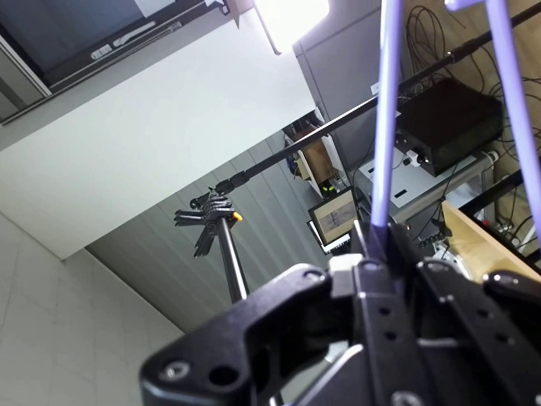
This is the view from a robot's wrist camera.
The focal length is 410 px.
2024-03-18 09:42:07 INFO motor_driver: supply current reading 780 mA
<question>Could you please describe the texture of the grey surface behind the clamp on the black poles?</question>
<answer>It has a ribbed look, with straight parallel lines running along it.</answer>
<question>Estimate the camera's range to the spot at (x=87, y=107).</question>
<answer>2.47 m from the camera.</answer>
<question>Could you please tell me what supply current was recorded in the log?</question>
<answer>The log recorded a supply current of 780 mA.</answer>
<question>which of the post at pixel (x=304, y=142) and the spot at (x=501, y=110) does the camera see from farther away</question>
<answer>Looks like the spot at (x=501, y=110).</answer>
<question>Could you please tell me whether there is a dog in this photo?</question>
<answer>No, there isn't.</answer>
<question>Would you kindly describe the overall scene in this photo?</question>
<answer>This is a tilted view of an indoor workspace, with black gripper hardware and two lavender prongs in the foreground. Behind them are black poles joined by a clamp, a large white panel and a bright light. Electronic equipment and tangled cables fill the right side.</answer>
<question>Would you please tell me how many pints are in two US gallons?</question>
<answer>16 US pints.</answer>
